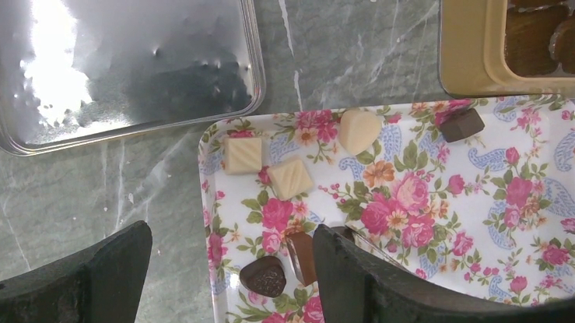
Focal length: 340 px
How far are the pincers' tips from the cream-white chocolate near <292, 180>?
10.2 centimetres
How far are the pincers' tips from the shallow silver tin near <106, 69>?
15.9 centimetres
